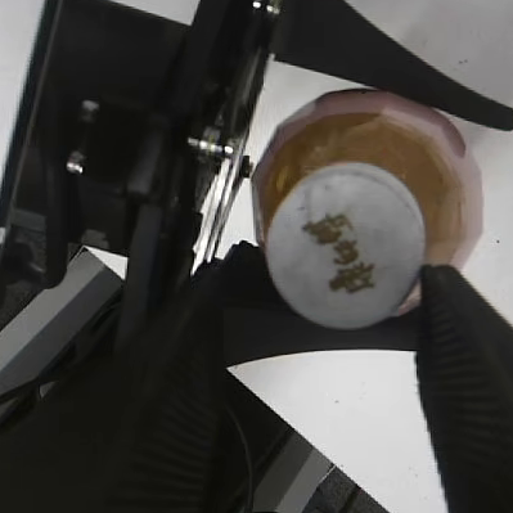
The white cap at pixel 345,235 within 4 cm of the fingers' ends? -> Yes
